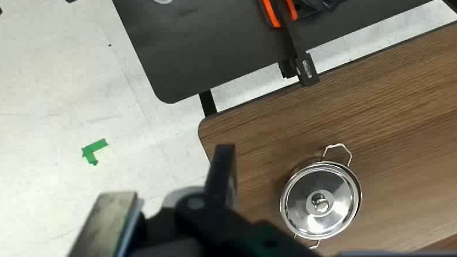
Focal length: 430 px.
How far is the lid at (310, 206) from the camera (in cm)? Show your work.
Physical span ≈ 10.4 cm
Opposite edges: (286, 223), (355, 177)
Apparent span = √((355 - 286)² + (223 - 177)²) = 83 px
Distance from the camera = focal length · physical span / apparent span = 430 · 10.4 / 83 = 53.9 cm
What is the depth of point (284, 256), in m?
0.086
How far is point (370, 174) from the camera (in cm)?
56.3
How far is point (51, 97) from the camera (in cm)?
118.1
